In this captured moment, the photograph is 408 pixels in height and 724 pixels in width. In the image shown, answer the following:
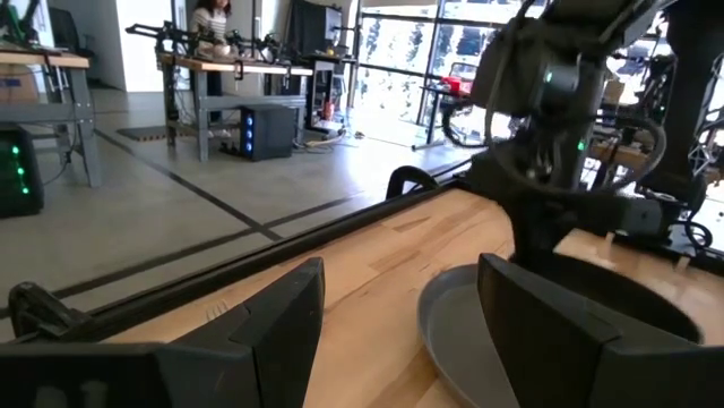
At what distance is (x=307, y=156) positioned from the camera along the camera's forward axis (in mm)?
3913

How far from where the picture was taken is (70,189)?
2.553m

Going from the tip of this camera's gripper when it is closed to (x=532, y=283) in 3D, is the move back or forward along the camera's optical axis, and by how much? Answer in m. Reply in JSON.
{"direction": "back", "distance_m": 0.026}

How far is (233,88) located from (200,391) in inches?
155.21

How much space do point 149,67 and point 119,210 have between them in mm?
3582

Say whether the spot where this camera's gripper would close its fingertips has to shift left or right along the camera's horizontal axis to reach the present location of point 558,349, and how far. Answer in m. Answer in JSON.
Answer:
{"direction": "right", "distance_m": 0.026}

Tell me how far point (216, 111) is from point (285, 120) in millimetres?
700

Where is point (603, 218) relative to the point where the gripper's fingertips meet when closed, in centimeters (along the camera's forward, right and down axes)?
(17.3, 17.5, -1.1)

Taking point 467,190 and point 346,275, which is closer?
point 346,275

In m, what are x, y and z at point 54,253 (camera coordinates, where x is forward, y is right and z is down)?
(1.863, -1.598, 0.232)

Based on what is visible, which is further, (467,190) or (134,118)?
(134,118)

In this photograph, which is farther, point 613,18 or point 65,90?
point 65,90

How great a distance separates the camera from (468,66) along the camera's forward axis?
436.8cm

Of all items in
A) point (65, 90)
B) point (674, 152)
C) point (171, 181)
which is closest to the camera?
point (674, 152)

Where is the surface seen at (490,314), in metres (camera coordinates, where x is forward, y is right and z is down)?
(0.096, 0.033, 0.028)

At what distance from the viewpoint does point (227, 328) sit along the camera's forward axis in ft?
0.209

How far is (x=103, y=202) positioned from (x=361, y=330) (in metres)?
2.726

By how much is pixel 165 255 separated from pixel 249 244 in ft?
1.466

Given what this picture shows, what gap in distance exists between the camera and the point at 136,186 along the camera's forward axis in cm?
273.5

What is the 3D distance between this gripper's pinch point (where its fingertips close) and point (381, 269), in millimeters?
363

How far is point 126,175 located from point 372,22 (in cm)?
341.9

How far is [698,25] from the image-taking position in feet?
1.474

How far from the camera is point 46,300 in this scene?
29.1 cm

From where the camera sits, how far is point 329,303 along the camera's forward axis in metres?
0.392

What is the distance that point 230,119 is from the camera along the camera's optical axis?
376.9 cm

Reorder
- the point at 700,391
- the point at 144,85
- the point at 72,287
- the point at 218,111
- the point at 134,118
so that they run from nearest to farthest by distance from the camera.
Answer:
the point at 700,391 → the point at 72,287 → the point at 218,111 → the point at 134,118 → the point at 144,85

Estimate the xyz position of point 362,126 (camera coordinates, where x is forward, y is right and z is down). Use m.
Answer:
(4.972, -0.042, -1.105)
